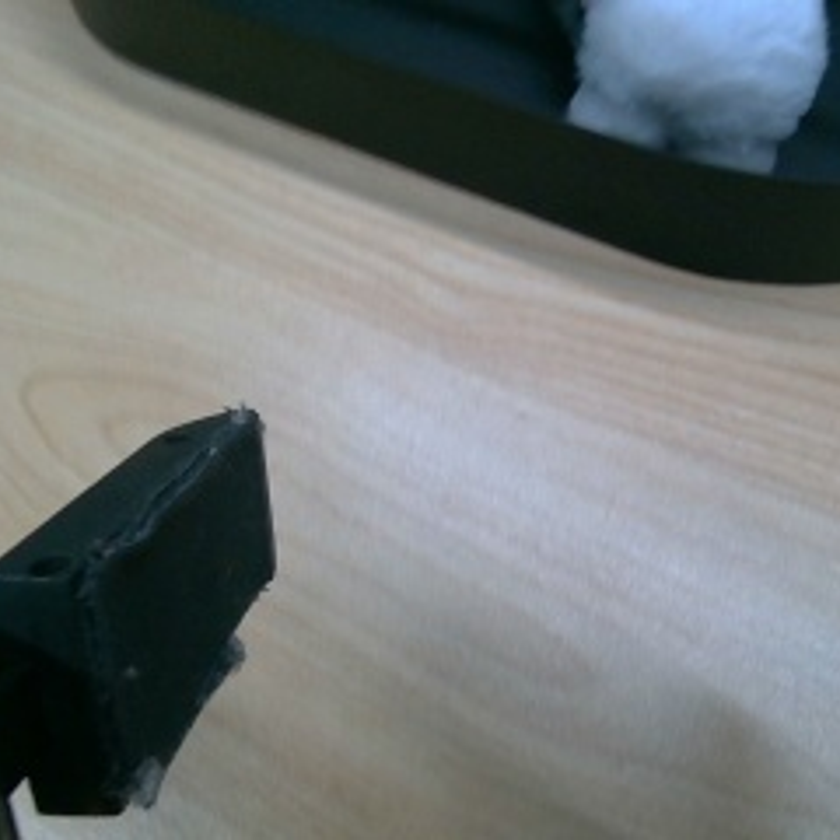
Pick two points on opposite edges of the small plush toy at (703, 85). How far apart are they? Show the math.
True span ≈ 5.2 cm
Edge pixels: (582, 85), (817, 85)
Span in pixels = 817 - 582 = 235 px
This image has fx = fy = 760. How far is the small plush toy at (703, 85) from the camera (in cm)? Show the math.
Depth = focal length * true span / span in pixels = 760 * 5.2 / 235 = 16.8 cm
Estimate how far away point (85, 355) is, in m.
0.16
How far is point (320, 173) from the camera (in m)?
0.19
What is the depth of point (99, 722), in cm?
6.3
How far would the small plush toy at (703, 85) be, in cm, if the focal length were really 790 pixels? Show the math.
Depth = focal length * true span / span in pixels = 790 * 5.2 / 235 = 17.5 cm
